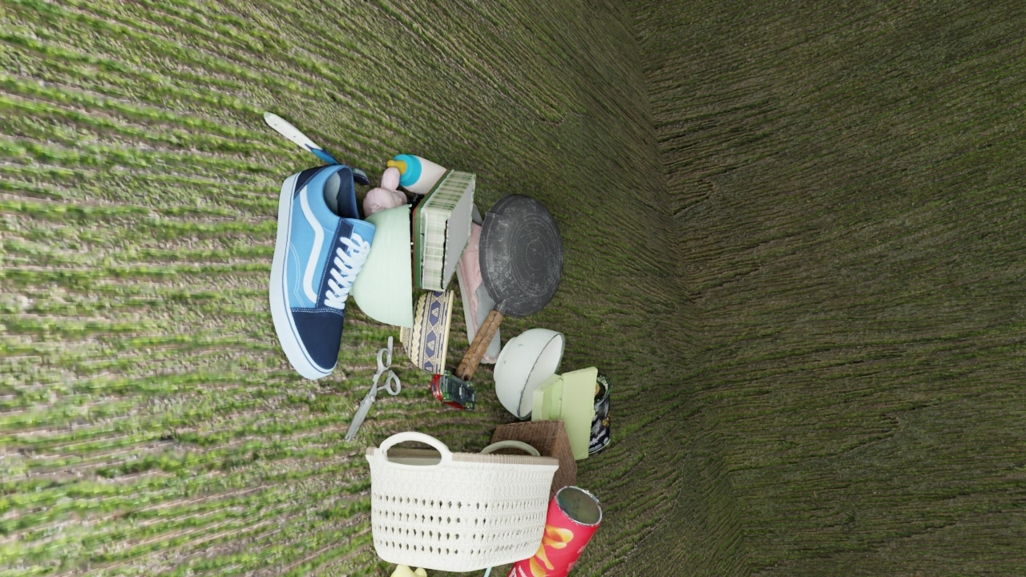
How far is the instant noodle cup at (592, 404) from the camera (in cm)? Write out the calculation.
Edge pixels: (585, 368), (585, 458)
Real size parallel to the image plane ≈ 16.5 cm
Apparent size = 458 − 368 = 90 px
Focal length ≈ 740 px
Depth = focal length × real size ÷ apparent size = 740 × 16.5 ÷ 90 = 135.7 cm
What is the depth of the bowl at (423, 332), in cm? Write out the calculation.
Edge pixels: (431, 291), (420, 369)
Real size parallel to the image plane ≈ 10.4 cm
Apparent size = √((431 − 420)² + (369 − 291)²) = 79 px
Depth = focal length × real size ÷ apparent size = 740 × 10.4 ÷ 79 = 97.4 cm
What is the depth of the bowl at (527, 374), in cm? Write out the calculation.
Edge pixels: (559, 332), (509, 412)
Real size parallel to the image plane ≈ 15.4 cm
Apparent size = √((559 − 509)² + (412 − 332)²) = 94 px
Depth = focal length × real size ÷ apparent size = 740 × 15.4 ÷ 94 = 121.2 cm
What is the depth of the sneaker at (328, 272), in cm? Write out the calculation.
Edge pixels: (334, 165), (307, 378)
Real size parallel to the image plane ≈ 23.4 cm
Apparent size = √((334 − 307)² + (378 − 165)²) = 215 px
Depth = focal length × real size ÷ apparent size = 740 × 23.4 ÷ 215 = 80.5 cm
